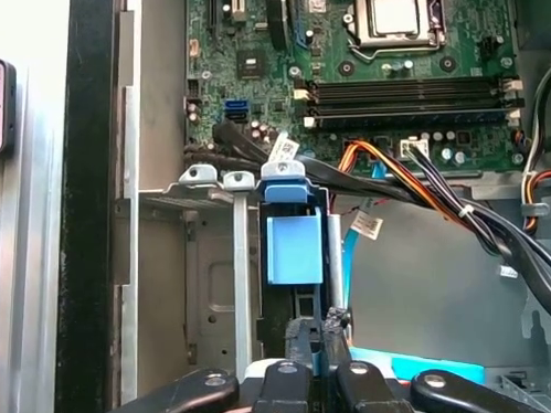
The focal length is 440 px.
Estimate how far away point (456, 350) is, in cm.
31.4
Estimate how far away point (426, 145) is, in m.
0.293
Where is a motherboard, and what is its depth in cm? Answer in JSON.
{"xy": [348, 20], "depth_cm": 33.0}
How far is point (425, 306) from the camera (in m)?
0.319
